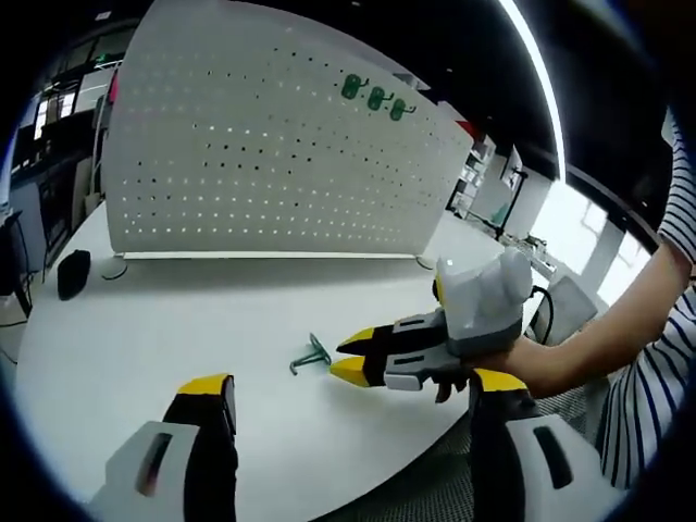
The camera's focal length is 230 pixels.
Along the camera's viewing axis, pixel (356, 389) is 23 cm out.
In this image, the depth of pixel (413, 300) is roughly 43 cm.
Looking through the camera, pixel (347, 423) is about 19 cm away.
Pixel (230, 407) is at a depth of 8 cm.
